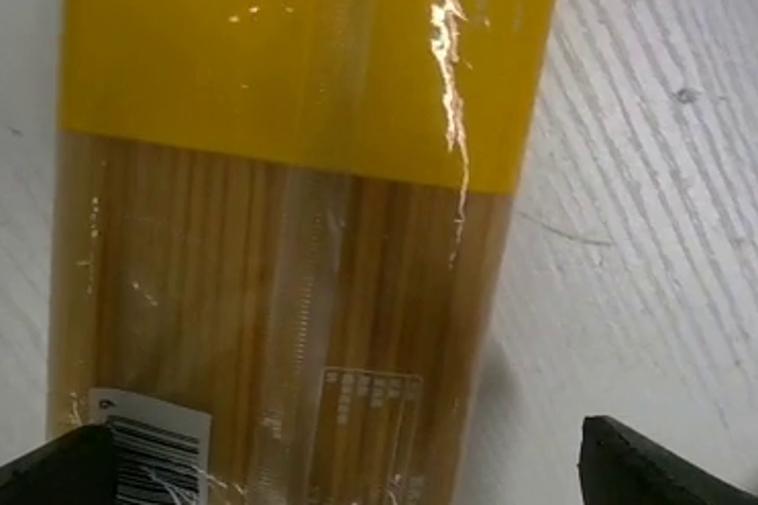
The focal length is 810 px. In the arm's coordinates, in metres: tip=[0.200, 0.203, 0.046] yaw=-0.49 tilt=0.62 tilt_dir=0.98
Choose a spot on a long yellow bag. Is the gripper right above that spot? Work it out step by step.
Long yellow bag: pixel (304, 33)
Going straight down, the gripper lands at: (346, 437)
Gap right in the image ~ -0.005 m
Gap up in the image ~ 0.070 m
Image right, in the arm's axes = (cos(yaw), sin(yaw)) = (cos(-0.49), sin(-0.49)) = (0.882, -0.471)
Image up, in the arm's axes = (-sin(yaw), cos(yaw)) = (0.471, 0.882)
Move = gap right * image right + gap up * image up = -0.005 * (0.882, -0.471) + 0.070 * (0.471, 0.882) = (0.029, 0.064) m
Goal = tip + move = (0.200, 0.203) + (0.029, 0.064) = (0.229, 0.267) m
Distance to move = sqrt(0.029**2 + 0.064**2) = 0.070 m
Lined up (within 0.02 m)? 0.070 >= 0.02, so no
